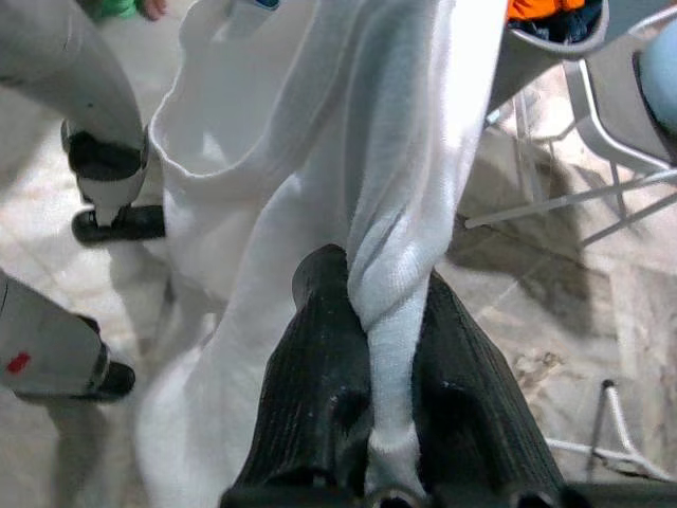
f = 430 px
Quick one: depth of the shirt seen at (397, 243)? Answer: roughly 6.1 centimeters
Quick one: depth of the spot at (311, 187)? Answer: roughly 9.9 centimeters
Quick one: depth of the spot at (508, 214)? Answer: roughly 103.9 centimeters
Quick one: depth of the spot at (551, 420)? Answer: roughly 102.8 centimeters
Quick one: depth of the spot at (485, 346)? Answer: roughly 6.3 centimeters
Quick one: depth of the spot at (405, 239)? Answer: roughly 6.1 centimeters
